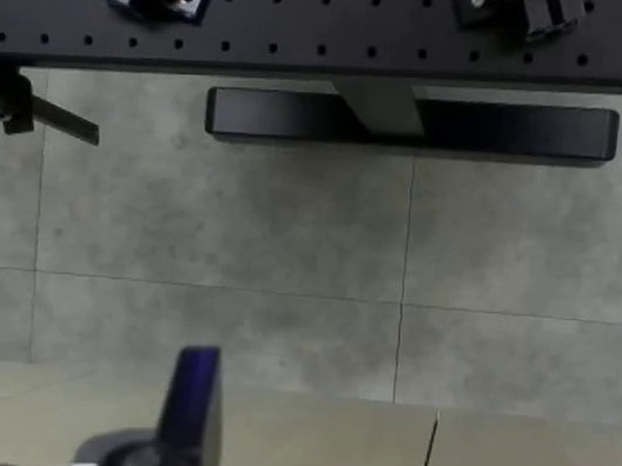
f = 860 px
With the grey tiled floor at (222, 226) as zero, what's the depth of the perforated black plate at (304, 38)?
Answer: -2.9 feet
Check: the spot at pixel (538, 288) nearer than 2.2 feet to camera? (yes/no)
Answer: No
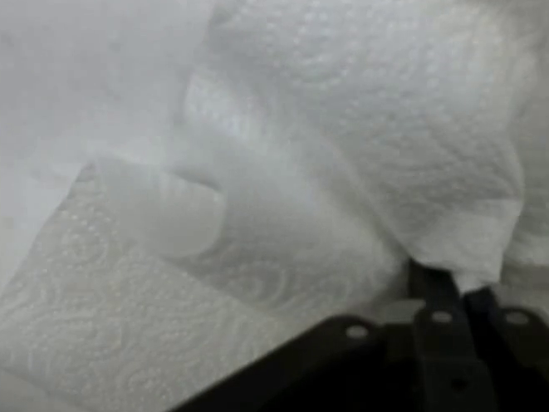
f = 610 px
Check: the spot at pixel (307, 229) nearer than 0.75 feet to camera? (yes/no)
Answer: Yes
